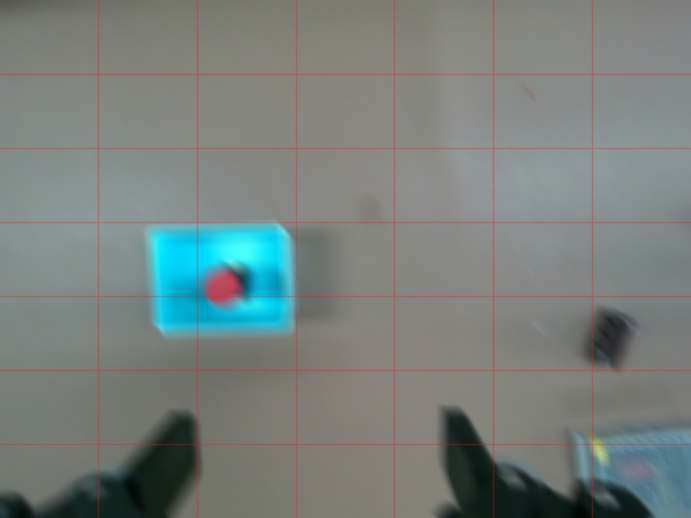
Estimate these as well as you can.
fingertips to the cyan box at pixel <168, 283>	left by 190 millimeters, up by 14 millimeters, forward by 299 millimeters
